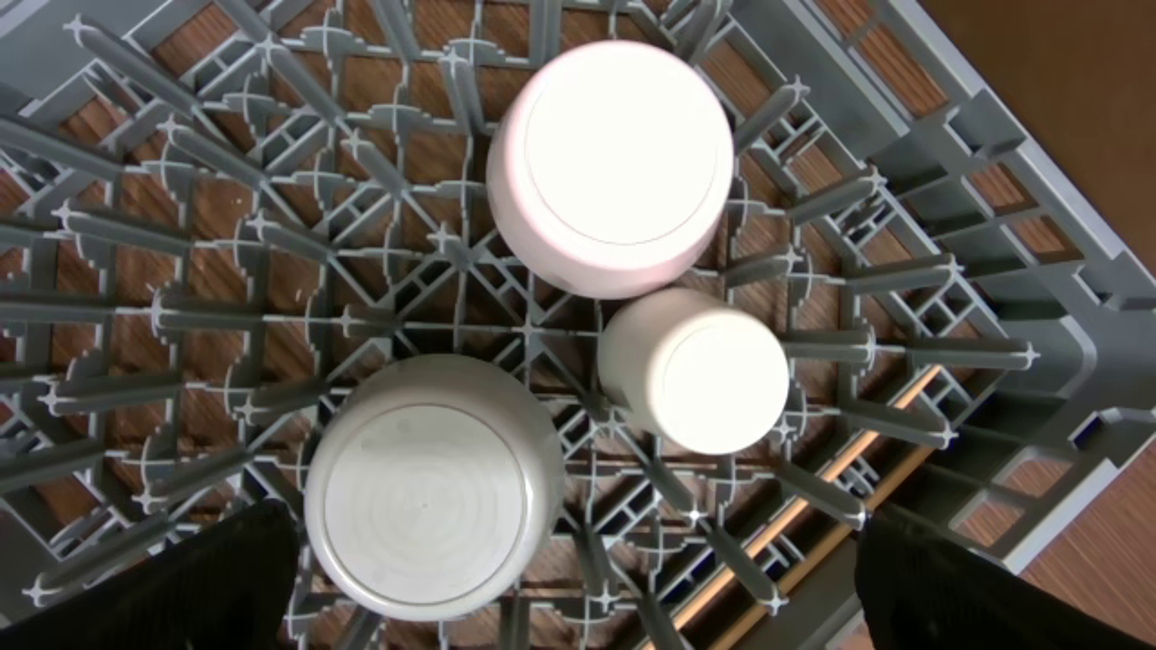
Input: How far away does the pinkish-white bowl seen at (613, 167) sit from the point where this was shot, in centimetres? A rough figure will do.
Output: The depth is 24 centimetres.
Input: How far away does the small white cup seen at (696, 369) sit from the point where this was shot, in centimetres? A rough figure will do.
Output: The depth is 22 centimetres.
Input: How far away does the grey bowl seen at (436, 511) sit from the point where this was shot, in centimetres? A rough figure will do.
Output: The depth is 23 centimetres.
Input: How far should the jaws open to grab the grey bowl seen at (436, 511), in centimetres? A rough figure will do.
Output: Something like 10 centimetres.
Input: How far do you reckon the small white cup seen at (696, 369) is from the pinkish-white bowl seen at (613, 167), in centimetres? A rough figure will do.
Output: I get 9 centimetres.
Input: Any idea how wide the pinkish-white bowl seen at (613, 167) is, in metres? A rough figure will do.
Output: About 0.10 metres, judging by the image.
